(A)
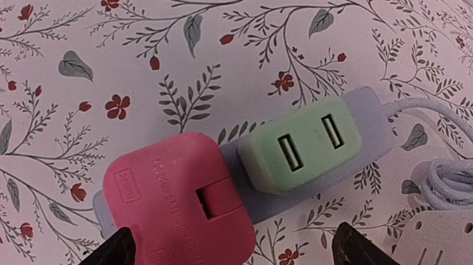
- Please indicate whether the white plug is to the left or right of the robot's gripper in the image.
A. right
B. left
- A.
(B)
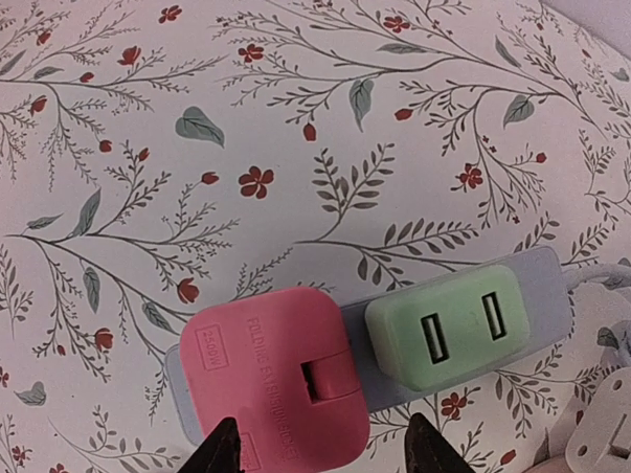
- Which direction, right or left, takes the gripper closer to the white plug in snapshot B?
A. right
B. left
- A.
